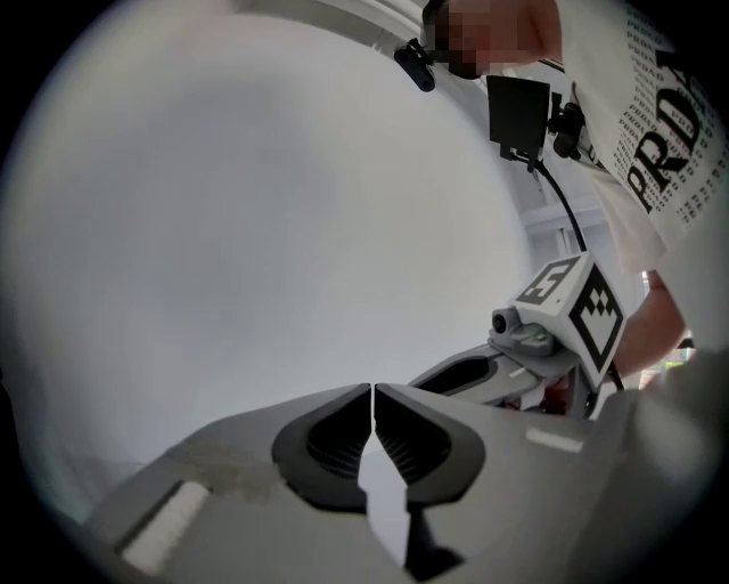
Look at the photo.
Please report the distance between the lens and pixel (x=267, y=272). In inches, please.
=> The depth is 11 in.
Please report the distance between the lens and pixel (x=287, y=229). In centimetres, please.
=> 29 cm from the camera.
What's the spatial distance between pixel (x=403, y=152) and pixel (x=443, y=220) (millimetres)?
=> I'd say 260 mm.
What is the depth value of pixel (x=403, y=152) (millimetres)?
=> 460 mm from the camera.
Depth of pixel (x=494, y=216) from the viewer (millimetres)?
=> Depth: 765 mm.
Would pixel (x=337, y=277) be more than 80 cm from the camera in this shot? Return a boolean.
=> False
